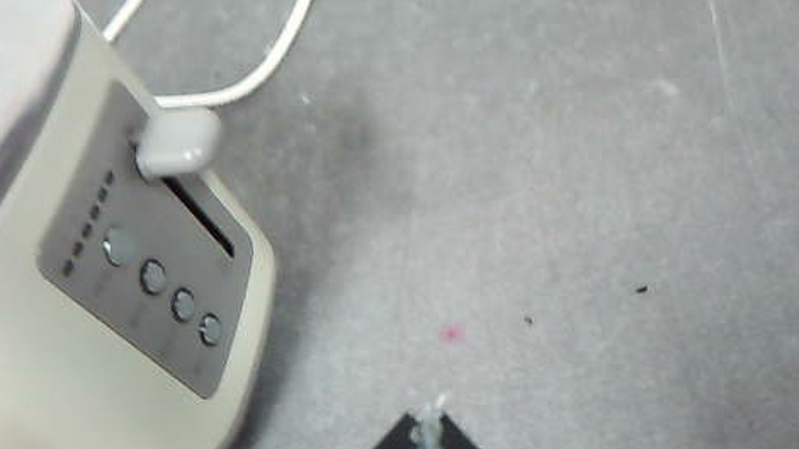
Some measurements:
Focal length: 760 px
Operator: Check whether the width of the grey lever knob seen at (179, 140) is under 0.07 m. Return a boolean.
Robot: True
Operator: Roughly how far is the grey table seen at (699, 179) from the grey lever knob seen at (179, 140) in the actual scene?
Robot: 0.234 m.
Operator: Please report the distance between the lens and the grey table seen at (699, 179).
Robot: 0.364 m.
